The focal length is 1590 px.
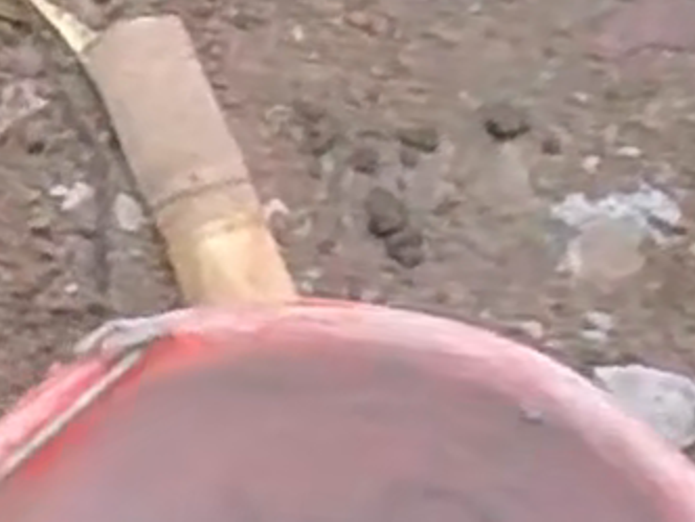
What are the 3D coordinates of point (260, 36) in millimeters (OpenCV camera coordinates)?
(-37, -95, 675)

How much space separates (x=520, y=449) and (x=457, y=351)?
0.121 feet

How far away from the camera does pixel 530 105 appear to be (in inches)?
26.37

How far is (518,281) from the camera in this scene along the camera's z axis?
62.9 cm

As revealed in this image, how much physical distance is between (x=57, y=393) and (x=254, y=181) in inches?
8.86

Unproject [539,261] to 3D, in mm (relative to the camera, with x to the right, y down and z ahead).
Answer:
(72, -1, 633)

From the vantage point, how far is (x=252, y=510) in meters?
0.512

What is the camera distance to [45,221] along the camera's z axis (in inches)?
24.63

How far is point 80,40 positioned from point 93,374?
260 millimetres

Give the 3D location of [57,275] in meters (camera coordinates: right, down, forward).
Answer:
(-0.114, 0.006, 0.620)

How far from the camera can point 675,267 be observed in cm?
63.9

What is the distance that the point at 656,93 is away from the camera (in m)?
0.682

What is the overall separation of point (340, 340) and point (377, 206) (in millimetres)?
201

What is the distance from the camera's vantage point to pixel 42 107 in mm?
642

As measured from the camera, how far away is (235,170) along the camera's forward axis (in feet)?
2.041

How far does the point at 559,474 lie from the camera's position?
0.459 meters
